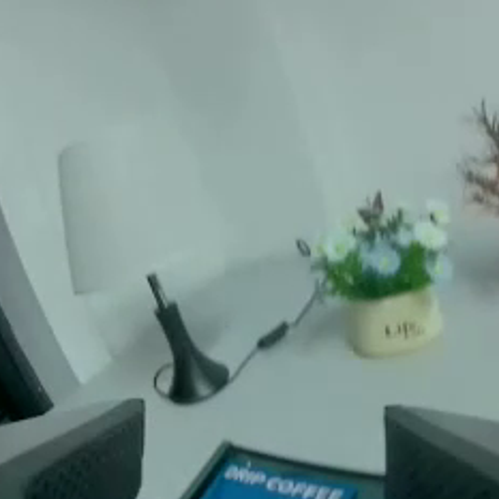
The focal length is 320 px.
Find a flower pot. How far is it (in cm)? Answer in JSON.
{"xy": [392, 326], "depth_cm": 36.7}
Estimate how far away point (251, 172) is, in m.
0.921
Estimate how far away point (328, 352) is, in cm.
44.0
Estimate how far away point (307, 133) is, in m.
0.809
